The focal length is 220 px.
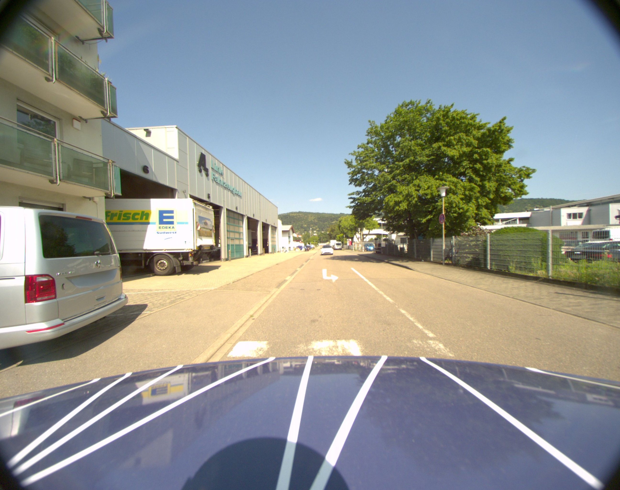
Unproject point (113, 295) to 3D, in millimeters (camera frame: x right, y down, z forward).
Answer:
(-3493, 846, 3838)

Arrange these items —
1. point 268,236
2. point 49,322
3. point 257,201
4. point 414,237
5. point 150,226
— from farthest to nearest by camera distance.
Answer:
point 268,236, point 257,201, point 414,237, point 150,226, point 49,322

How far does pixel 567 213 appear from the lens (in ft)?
170

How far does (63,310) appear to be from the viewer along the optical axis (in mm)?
2785

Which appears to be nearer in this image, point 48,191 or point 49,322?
point 49,322

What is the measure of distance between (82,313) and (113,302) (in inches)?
30.5

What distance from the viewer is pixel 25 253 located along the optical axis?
8.00 ft

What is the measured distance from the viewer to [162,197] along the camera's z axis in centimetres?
1303

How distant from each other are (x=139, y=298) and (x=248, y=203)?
19.6 m

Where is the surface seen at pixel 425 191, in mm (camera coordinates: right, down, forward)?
(7075, -3477, 13476)

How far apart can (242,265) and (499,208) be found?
19404 millimetres

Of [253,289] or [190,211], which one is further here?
[190,211]

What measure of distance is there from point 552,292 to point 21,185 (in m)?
14.8

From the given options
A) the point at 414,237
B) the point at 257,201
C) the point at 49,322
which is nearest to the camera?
the point at 49,322

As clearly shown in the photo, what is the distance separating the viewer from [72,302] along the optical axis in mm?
2939

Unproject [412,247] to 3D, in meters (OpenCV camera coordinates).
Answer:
(8.61, 0.01, 18.57)

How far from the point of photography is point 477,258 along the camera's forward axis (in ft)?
36.6

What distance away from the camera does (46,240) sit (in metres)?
2.63

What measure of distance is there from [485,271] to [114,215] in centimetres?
1713

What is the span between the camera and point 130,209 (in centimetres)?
991

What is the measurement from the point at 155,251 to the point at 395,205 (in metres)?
14.1

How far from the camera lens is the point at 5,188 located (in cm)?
576

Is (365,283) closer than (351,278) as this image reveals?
Yes
